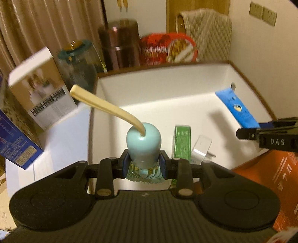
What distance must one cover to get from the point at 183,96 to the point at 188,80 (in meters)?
0.059

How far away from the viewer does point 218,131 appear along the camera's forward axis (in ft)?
1.026

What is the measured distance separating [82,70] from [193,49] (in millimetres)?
363

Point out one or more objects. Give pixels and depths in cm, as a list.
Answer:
- green carton (181, 144): 24.1 cm
- small white plug (202, 150): 22.8 cm
- teal brush (143, 144): 11.2 cm

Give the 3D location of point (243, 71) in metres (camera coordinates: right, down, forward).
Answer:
(0.647, -0.310, 0.715)

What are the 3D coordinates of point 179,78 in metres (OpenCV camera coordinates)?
(0.084, -0.100, 0.326)

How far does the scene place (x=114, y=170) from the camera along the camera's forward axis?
10.1cm

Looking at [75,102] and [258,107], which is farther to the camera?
[75,102]

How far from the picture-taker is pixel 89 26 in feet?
3.253

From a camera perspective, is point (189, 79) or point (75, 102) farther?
point (75, 102)

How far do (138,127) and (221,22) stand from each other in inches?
29.55

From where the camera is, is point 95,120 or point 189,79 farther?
point 189,79

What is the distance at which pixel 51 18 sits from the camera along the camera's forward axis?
2.231 ft

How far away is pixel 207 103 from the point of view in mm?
367

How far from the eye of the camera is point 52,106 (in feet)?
1.043

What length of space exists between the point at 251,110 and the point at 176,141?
0.206m

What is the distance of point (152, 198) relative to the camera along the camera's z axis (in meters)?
0.056

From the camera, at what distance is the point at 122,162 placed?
4.33 inches
